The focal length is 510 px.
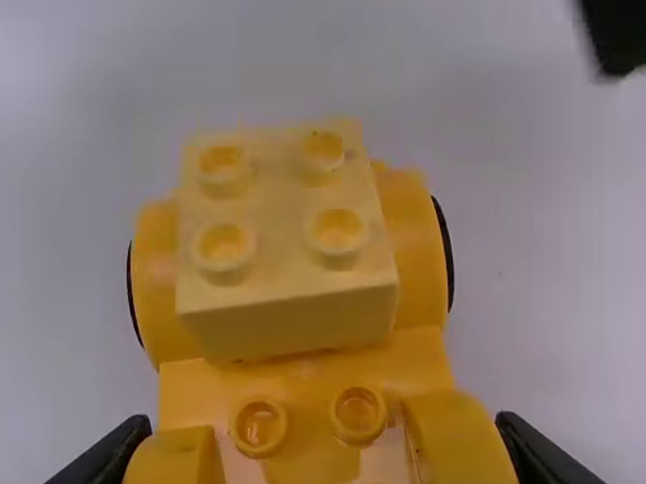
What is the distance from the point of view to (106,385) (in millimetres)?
111

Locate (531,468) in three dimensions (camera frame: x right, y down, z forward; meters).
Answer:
(0.031, 0.034, 0.074)

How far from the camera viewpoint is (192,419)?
86 mm

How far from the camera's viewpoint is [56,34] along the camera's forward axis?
0.587ft

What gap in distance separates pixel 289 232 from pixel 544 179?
0.282 ft

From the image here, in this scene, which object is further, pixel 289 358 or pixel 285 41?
pixel 285 41

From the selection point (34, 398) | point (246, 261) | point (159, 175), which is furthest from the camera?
point (159, 175)

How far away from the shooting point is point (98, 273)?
0.127 m

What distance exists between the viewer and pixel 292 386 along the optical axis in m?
0.088

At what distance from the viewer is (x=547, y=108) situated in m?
0.149

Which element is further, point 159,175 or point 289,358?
point 159,175

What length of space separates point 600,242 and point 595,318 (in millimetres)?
21

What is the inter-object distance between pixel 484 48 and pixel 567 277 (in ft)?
0.273

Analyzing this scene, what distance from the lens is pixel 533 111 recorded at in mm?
149

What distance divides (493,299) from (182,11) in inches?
5.76

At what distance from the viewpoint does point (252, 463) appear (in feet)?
0.269

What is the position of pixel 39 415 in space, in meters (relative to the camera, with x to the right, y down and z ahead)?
(-0.061, 0.037, 0.108)

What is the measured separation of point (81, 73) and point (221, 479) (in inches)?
5.59

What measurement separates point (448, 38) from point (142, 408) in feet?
0.468

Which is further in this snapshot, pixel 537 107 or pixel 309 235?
pixel 537 107

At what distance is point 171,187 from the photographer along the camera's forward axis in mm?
141

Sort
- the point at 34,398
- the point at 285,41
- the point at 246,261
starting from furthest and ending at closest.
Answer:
the point at 285,41
the point at 34,398
the point at 246,261

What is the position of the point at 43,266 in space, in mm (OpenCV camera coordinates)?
(-71, 6, 128)
